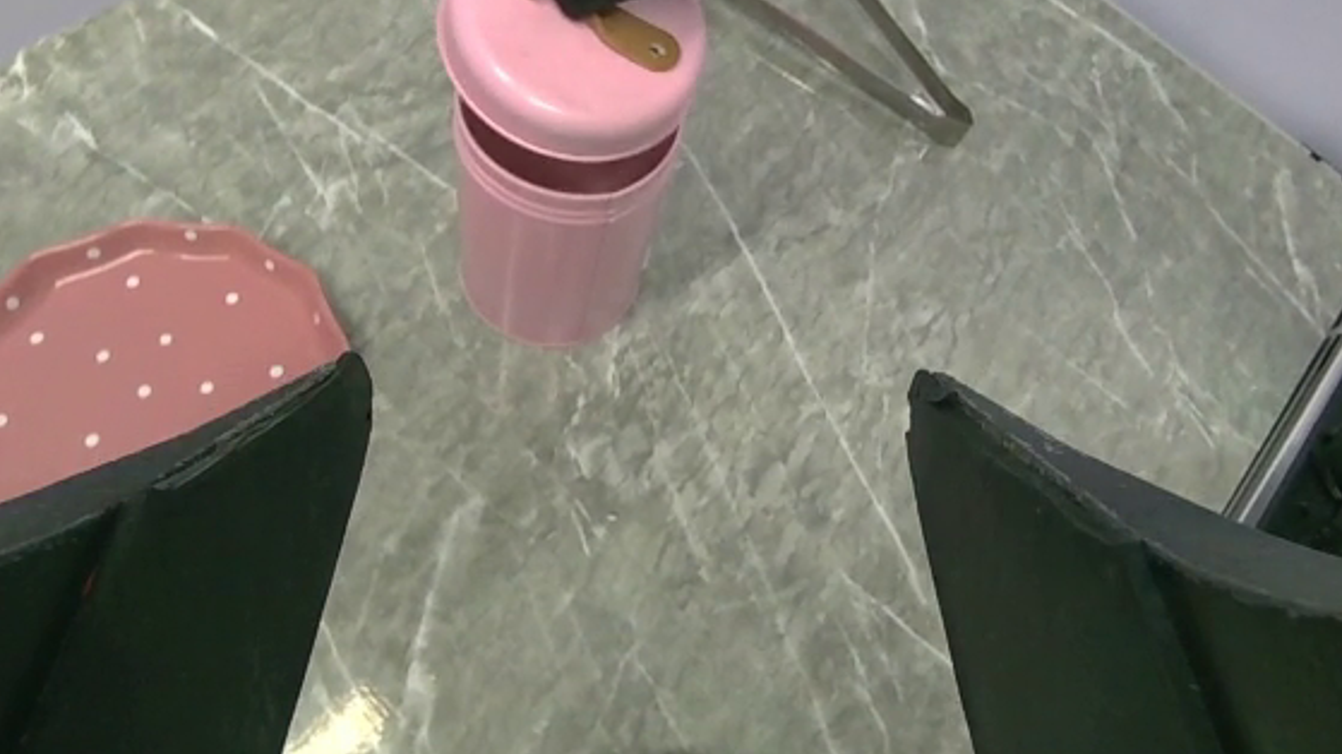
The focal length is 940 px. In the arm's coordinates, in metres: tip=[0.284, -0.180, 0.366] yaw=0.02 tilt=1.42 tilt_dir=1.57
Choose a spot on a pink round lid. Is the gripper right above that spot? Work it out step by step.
Pink round lid: at (529, 66)
Going straight down, the gripper lands at: (535, 681)
Offset right in the picture ≈ -0.029 m
Offset up in the picture ≈ 0.187 m
Picture right, in the arm's axes = (cos(yaw), sin(yaw)) = (cos(0.02), sin(0.02)) = (1.000, 0.020)
Picture up, in the arm's axes = (-sin(yaw), cos(yaw)) = (-0.020, 1.000)
Move = offset right × picture right + offset up × picture up = -0.029 × (1.000, 0.020) + 0.187 × (-0.020, 1.000) = (-0.033, 0.186) m
Goal = tip + move = (0.284, -0.180) + (-0.033, 0.186) = (0.251, 0.006) m
Length of the move = √((-0.033)² + 0.186²) = 0.189 m
Lined up (within 0.02 m)? 0.189 ≥ 0.02, so no
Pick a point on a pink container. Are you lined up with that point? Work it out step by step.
Pink container: at (567, 130)
Going straight down, the gripper lands at: (535, 681)
Offset right in the picture ≈ -0.013 m (as if seen from straight overhead; perspective puts the point's pixel right of the landing spot)
Offset up in the picture ≈ 0.167 m
Picture right, in the arm's axes = (cos(yaw), sin(yaw)) = (cos(0.02), sin(0.02)) = (1.000, 0.020)
Picture up, in the arm's axes = (-sin(yaw), cos(yaw)) = (-0.020, 1.000)
Move = offset right × picture right + offset up × picture up = -0.013 × (1.000, 0.020) + 0.167 × (-0.020, 1.000) = (-0.016, 0.167) m
Goal = tip + move = (0.284, -0.180) + (-0.016, 0.167) = (0.268, -0.013) m
Length of the move = √((-0.016)² + 0.167²) = 0.168 m
Lined up (within 0.02 m)? 0.168 ≥ 0.02, so no
